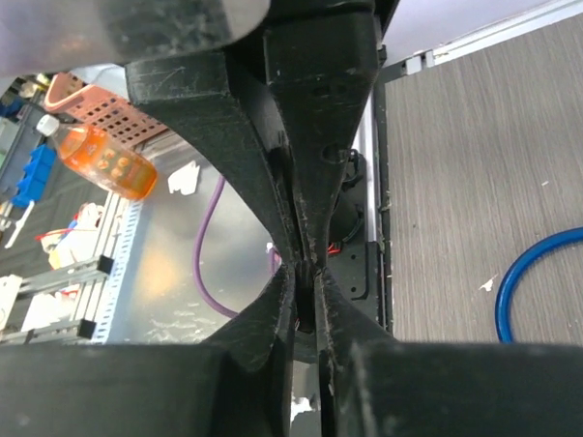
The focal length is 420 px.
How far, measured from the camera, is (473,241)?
0.428m

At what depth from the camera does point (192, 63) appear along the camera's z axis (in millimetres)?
84

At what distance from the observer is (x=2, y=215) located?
328.7cm

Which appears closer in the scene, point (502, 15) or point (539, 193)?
point (539, 193)

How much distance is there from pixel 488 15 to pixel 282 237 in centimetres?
58.2

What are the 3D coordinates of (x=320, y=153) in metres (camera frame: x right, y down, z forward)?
(0.008, -0.018, 0.118)

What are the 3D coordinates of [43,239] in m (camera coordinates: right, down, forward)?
(-1.209, 0.102, 2.087)

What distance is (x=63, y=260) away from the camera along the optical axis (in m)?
1.910

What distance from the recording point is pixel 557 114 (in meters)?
0.438

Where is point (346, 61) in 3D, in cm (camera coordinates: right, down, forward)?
(1.1, -3.1, 8.2)

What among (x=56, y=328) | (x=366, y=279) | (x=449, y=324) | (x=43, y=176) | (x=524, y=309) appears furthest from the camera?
(x=43, y=176)

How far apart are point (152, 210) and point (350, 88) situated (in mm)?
740

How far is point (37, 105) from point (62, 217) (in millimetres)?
1310

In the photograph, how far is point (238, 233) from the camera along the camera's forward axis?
0.627 m

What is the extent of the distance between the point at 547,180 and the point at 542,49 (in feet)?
0.595

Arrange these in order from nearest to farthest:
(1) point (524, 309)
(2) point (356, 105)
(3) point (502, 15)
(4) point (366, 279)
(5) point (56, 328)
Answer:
(2) point (356, 105)
(1) point (524, 309)
(4) point (366, 279)
(3) point (502, 15)
(5) point (56, 328)

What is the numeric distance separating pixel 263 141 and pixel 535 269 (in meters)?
0.368

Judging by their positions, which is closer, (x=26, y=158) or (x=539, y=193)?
(x=539, y=193)

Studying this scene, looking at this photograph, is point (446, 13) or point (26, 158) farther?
point (26, 158)

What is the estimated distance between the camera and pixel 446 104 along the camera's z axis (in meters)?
0.527

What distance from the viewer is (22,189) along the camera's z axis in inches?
125.82

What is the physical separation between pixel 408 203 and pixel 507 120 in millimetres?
146

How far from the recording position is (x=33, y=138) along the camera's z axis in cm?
349.1
